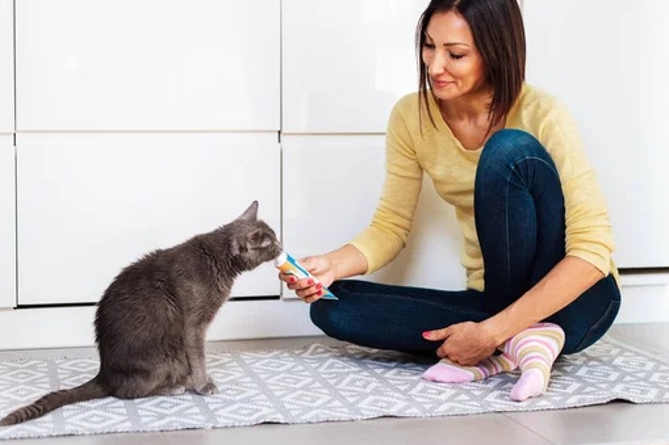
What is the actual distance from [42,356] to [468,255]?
3.27ft

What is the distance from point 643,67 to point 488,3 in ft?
2.80

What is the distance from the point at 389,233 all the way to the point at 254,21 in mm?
627

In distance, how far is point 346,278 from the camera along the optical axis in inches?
93.3

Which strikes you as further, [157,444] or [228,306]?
[228,306]

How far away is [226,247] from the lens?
2042 mm

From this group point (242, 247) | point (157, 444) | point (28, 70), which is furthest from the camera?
point (28, 70)

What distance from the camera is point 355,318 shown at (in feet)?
7.34

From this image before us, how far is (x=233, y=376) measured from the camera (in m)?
2.16

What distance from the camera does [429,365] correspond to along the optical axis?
2.27 metres

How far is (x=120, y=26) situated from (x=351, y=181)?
668mm

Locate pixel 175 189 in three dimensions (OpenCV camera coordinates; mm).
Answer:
(-381, -79, 2522)

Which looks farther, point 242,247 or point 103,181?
point 103,181

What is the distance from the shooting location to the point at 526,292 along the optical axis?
82.5 inches

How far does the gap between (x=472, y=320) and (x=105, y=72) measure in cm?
103

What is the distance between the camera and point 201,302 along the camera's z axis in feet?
6.53

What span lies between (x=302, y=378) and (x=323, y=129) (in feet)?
2.32

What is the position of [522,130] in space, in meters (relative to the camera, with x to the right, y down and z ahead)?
(0.37, -0.18, 2.08)

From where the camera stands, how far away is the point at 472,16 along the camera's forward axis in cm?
205

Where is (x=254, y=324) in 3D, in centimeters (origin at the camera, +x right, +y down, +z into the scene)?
(-20, 26, 262)

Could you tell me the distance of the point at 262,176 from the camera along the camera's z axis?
2561 millimetres

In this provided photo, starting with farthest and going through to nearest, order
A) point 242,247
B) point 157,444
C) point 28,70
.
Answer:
point 28,70
point 242,247
point 157,444
